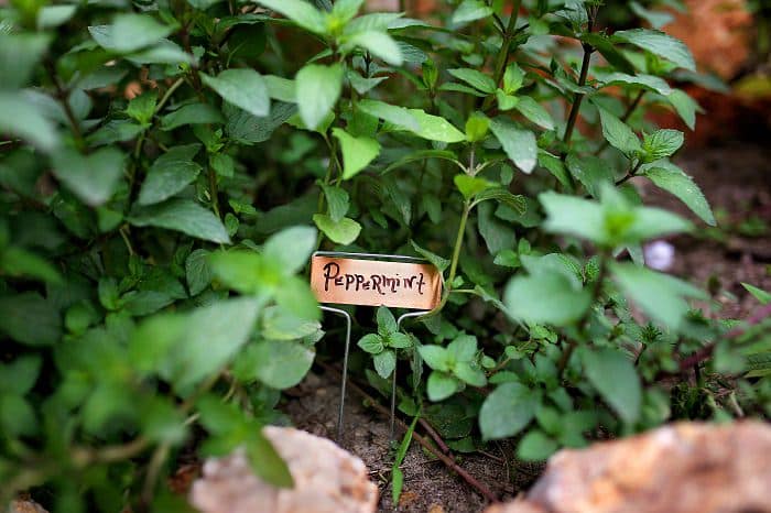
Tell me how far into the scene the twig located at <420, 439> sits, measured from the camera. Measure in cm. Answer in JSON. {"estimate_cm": 64.5}
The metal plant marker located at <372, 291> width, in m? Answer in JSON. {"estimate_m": 0.081}
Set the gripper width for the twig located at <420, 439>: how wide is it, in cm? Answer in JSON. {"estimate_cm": 0.4}
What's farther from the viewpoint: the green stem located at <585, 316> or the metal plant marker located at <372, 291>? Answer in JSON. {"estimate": "metal plant marker"}
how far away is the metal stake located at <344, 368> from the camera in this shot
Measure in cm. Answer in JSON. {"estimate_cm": 64.1}
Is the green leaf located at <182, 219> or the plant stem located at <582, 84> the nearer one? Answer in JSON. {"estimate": "green leaf"}
